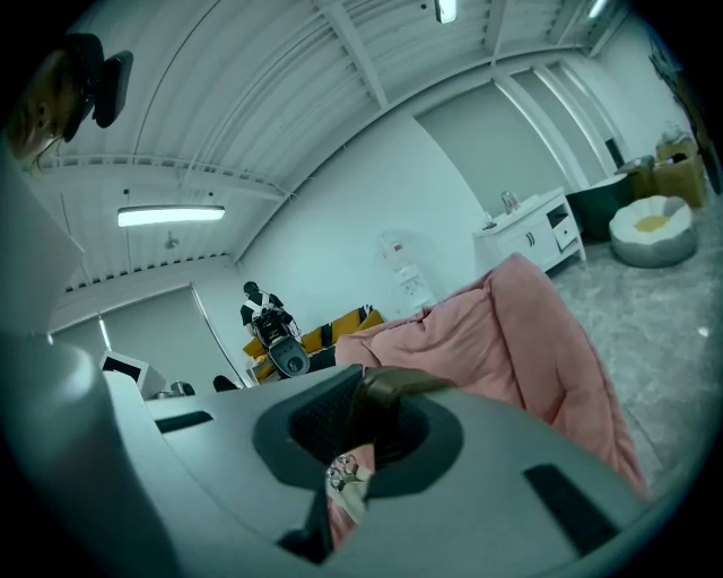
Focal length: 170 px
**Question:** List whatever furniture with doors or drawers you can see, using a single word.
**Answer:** Cabinet

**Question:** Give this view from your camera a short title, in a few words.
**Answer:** Fisheye view of a bright room

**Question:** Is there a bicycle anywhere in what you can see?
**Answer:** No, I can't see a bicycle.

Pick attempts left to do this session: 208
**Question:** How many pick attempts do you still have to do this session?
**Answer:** I have 208 pick attempts left to do this session.

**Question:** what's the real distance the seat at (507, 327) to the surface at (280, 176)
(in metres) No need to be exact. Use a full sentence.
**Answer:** The distance from the seat at (507, 327) to the surface at (280, 176) is 2.8m.

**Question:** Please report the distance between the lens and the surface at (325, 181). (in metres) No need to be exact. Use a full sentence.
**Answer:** The surface at (325, 181) has a depth from the camera of 2.1m.

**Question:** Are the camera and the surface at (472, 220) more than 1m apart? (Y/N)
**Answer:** Y

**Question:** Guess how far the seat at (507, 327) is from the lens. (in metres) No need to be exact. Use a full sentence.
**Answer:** The z-distance from the camera to the seat at (507, 327) is 0.3m.

